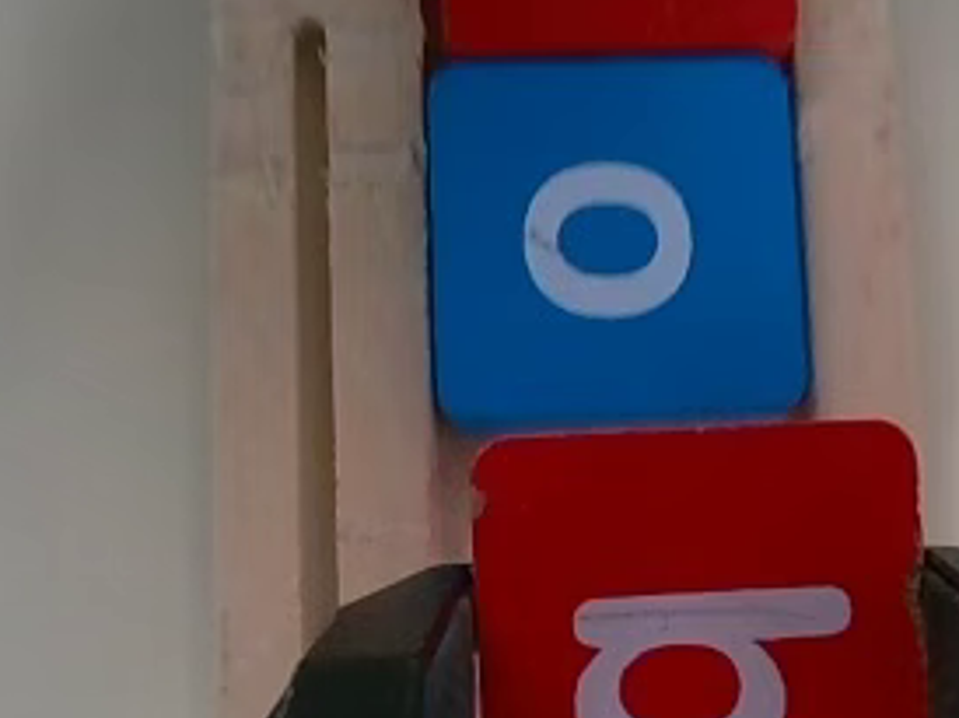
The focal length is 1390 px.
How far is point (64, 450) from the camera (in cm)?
13.9
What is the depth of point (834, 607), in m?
0.100
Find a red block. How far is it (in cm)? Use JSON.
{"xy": [698, 632], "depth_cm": 9.9}
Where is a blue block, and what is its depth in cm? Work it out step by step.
Pixel: (614, 194)
Opposite edges: (433, 249), (800, 232)
Span in pixels = sqrt((800 - 433)**2 + (249 - 232)**2) = 367 px
True span ~ 3.1 cm
Distance from the camera = focal length * true span / span in pixels = 1390 * 3.1 / 367 = 11.7 cm
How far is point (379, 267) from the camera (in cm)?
12.3
